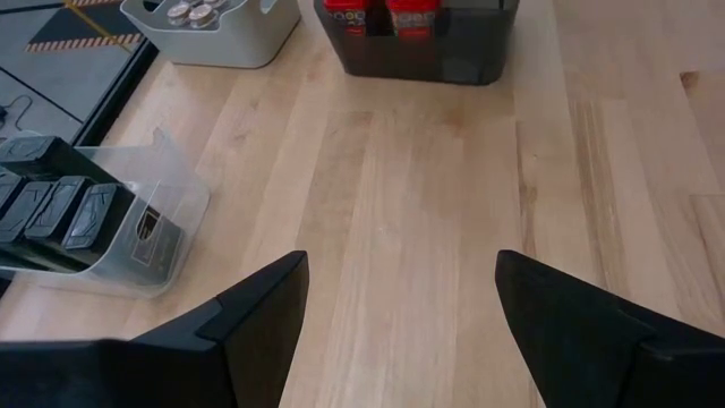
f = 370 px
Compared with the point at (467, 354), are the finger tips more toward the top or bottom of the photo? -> top
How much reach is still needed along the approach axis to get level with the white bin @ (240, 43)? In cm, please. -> 37.4 centimetres
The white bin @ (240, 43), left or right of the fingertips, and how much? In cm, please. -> 15.9 centimetres left
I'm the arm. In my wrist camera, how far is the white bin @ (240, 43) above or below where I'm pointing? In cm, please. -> 9.1 centimetres up
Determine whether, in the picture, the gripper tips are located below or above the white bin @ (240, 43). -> below
